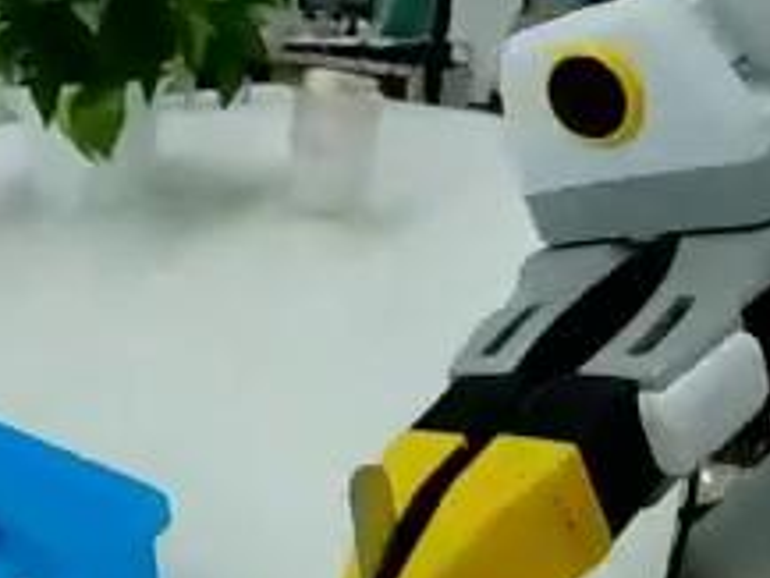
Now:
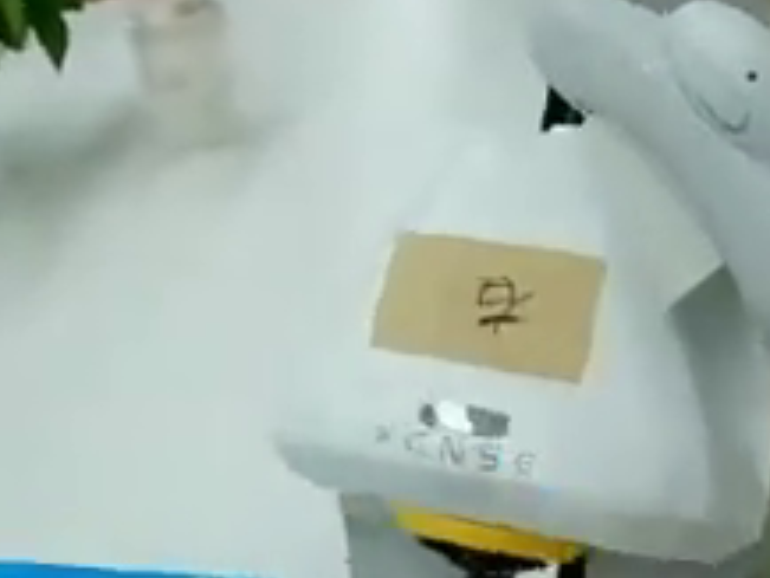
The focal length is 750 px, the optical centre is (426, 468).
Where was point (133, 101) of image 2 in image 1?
[282, 166]
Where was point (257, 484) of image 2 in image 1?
[220, 469]
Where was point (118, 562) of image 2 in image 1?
hidden
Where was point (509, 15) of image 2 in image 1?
hidden
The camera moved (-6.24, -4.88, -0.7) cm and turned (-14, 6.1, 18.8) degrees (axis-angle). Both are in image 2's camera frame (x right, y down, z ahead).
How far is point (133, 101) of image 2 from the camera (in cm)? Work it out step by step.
Match in image 1: (282, 166)
Lens distortion: too large to triangulate
Depth by eye ≈ 72.2 cm
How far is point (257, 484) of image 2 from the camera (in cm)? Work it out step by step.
Match in image 1: (220, 469)
Lens distortion: small
Corrected for the turn = (220, 469) rotated by (14, -6.1, -18.8) degrees = (109, 367)
Parallax in x = 109 − 257 = -148 px
Pixels from centre = 109 − 426 = -317 px
Depth = (focal length × move right − pixels from centre × move ahead) / parallax = (750 × (-6.24) − (-317) × (-0.7)) / (-148) = (-4680 − 221.9) / (-148) = -4901.9 / (-148) = 33.1 cm
